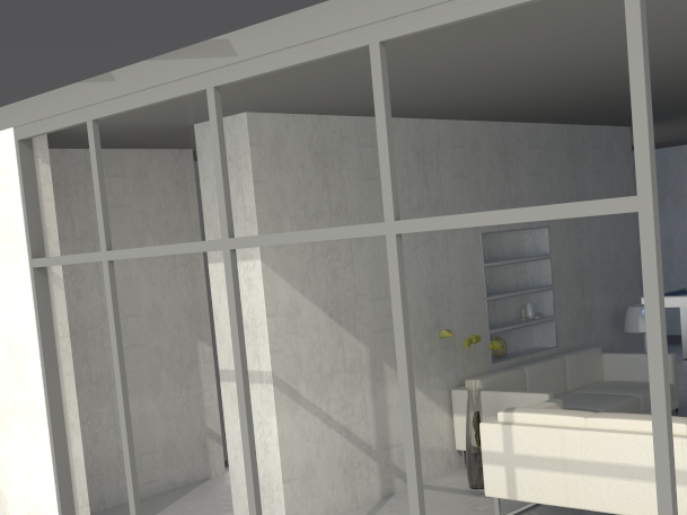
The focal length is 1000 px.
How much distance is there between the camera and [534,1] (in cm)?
332

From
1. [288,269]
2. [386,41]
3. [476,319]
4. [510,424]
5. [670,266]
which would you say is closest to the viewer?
[386,41]

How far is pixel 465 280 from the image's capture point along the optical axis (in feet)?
23.9

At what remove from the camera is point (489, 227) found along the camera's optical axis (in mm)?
7539

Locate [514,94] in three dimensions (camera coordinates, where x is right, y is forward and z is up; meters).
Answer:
(1.04, 6.16, 0.99)

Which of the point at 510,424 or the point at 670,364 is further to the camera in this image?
the point at 670,364

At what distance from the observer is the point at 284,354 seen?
234 inches

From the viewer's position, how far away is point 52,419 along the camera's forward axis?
5.61 meters

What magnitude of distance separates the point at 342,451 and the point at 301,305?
3.22ft

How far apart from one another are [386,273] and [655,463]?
367 cm

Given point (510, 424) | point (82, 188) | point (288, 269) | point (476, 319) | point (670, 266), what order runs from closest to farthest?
point (510, 424) < point (288, 269) < point (82, 188) < point (476, 319) < point (670, 266)

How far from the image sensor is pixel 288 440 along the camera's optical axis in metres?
5.93

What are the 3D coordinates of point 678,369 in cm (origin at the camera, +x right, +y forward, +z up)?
(361, 1077, -121)

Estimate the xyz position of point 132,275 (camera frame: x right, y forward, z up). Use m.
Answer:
(-1.51, 7.15, -0.13)

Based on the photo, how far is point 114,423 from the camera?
696 cm

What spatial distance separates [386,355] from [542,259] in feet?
6.66

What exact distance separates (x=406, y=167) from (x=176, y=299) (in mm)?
1985

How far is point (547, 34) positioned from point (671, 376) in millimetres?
4336

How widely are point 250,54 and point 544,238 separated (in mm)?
4490

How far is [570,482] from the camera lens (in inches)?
211

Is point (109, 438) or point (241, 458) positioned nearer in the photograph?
point (241, 458)

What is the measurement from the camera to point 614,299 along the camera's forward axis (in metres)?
8.87

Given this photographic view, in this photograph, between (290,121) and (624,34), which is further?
(290,121)
